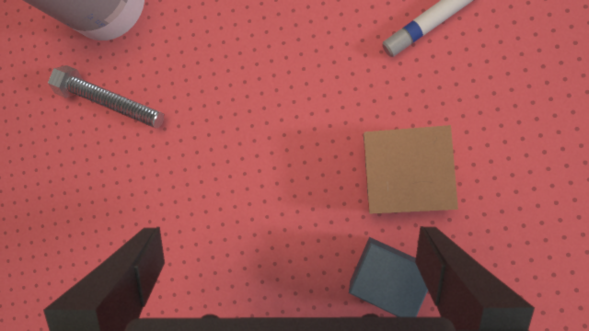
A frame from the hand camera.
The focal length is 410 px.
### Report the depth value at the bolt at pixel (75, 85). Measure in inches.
Its depth is about 9.3 inches.

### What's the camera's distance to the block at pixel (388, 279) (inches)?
The camera is 7.3 inches from the block at pixel (388, 279).

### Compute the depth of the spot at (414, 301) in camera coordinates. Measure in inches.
7.2 inches or so.

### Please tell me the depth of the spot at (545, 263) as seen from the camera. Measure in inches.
Approximately 8.0 inches.

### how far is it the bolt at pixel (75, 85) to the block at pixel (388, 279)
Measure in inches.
Just about 7.9 inches.

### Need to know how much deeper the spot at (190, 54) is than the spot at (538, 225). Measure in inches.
Close to 1.4 inches.

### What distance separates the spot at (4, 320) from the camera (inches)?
It's 9.7 inches away.

